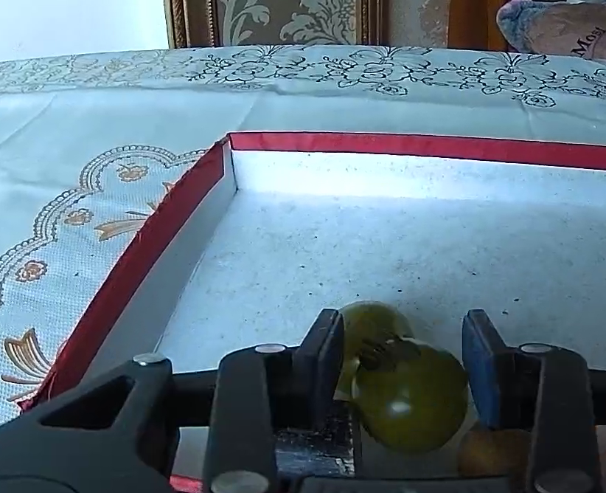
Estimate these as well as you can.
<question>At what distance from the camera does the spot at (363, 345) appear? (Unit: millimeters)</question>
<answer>167 millimeters.</answer>
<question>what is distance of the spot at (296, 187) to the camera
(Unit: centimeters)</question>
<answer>29.6 centimeters.</answer>
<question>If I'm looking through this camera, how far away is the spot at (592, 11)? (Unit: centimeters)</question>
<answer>96.5 centimeters.</answer>
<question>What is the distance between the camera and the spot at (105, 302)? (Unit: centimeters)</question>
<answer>19.6 centimeters.</answer>
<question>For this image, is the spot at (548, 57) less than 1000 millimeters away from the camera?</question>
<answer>Yes.</answer>
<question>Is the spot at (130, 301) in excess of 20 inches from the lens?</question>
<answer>No.</answer>
